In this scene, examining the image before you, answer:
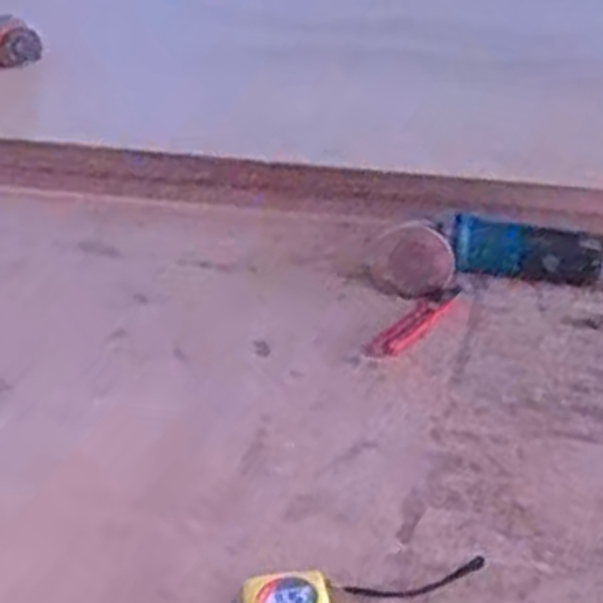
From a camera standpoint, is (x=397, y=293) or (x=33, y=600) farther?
(x=397, y=293)

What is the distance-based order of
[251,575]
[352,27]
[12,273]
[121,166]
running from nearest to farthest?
[251,575]
[12,273]
[121,166]
[352,27]

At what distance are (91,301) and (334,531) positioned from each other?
0.426 metres

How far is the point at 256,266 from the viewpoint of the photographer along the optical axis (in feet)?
3.943

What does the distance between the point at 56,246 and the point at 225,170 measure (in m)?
0.240

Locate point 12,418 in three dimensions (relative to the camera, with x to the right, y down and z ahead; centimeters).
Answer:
(-28.4, 11.6, 104.8)

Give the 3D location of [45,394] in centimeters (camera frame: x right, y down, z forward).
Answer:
(-25.7, 9.4, 106.7)

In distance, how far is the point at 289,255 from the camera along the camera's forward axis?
3.986 ft

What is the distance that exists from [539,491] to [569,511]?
33mm

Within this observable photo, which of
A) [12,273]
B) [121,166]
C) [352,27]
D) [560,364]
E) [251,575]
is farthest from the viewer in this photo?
[352,27]

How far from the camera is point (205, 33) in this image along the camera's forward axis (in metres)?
1.800

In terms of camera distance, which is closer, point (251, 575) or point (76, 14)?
point (251, 575)

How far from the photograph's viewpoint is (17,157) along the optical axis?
4.460ft

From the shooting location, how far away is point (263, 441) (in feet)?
3.184

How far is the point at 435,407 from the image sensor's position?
101.0cm

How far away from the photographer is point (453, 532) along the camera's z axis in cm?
87.5

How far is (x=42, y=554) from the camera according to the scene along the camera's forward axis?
905mm

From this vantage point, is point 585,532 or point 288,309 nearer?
point 585,532

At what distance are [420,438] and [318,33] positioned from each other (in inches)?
38.10

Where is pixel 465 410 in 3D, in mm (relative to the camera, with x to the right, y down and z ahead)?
(161, 108, 1003)

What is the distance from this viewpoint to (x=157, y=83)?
1924 mm

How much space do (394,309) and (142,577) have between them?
398mm

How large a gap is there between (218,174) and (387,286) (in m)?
0.308
